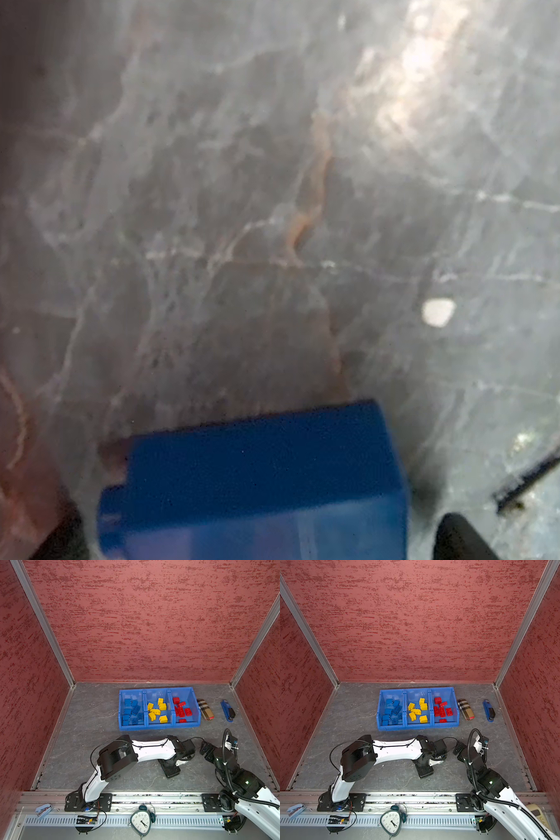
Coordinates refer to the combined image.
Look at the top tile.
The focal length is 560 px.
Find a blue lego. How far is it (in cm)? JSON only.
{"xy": [259, 537], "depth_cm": 7.4}
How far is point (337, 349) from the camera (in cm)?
8.0
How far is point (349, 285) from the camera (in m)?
0.076
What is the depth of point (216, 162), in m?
0.067
